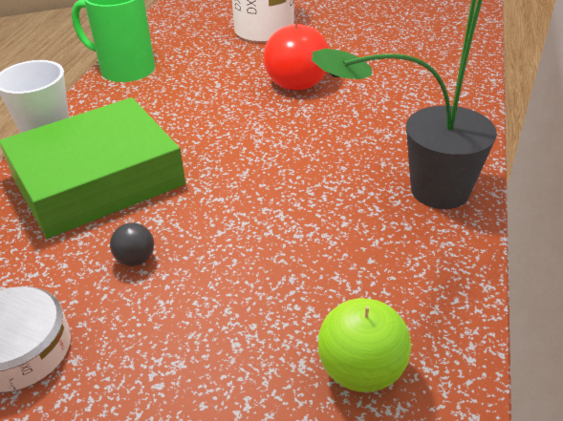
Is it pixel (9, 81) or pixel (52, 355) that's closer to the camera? pixel (52, 355)
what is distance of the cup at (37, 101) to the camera 68.9 cm
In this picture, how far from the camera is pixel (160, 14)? 102.1 cm
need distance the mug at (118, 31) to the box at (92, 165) 25.6 cm
